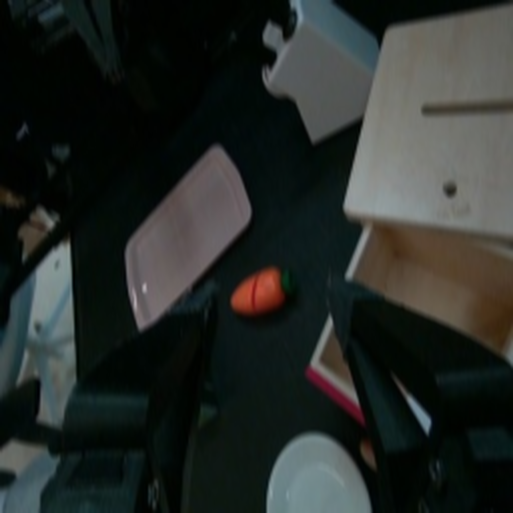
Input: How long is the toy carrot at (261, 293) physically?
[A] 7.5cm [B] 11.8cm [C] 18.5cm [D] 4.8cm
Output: A
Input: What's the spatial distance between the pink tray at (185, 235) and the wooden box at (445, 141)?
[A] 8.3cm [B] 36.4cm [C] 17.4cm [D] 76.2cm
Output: B
